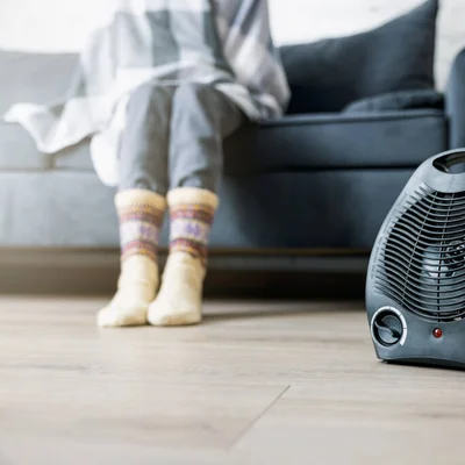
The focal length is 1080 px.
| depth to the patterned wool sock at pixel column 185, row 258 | 2.09 m. |
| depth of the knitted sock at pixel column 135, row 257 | 2.09 m. |
